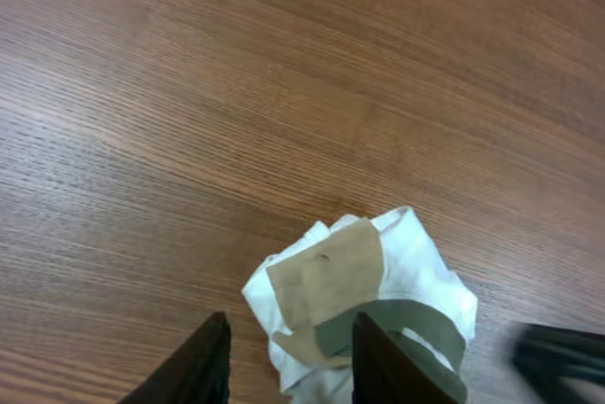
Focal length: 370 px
The left/right gap between the gripper fingers and the white cloth at <419, 279> measures 0.075 m to the right.
For the fingertips to be even with the white cloth at <419, 279>, the arm must advance 0.106 m.
